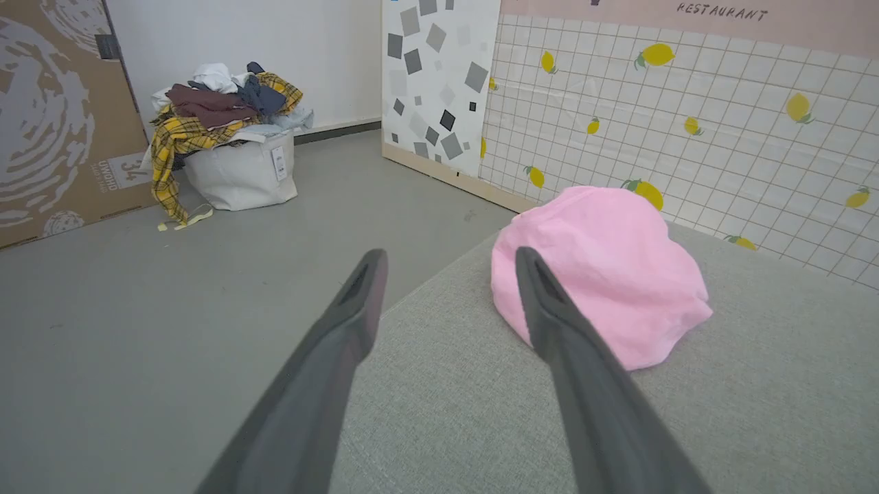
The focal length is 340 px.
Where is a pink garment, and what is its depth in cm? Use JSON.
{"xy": [627, 273], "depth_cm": 28.2}
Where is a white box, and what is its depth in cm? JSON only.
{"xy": [239, 175], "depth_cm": 110.3}
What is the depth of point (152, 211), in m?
1.17
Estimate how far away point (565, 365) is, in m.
0.08
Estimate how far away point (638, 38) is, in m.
0.82
